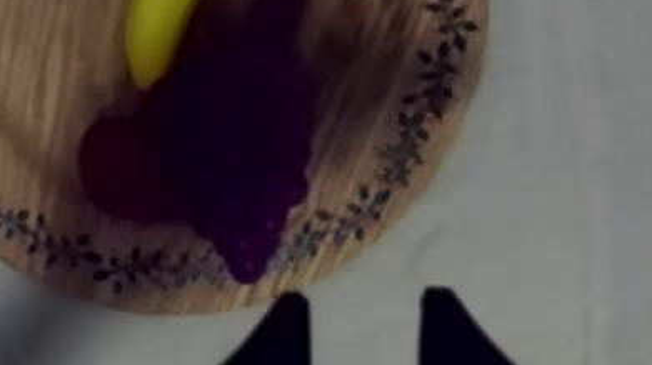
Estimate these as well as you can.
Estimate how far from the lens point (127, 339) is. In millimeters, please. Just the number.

324

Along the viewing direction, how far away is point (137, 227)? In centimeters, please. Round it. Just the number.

31

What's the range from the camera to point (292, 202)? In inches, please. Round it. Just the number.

11

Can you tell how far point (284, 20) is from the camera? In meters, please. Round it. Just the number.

0.30

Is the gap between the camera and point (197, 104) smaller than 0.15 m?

nope

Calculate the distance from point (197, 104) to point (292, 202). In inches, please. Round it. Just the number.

2

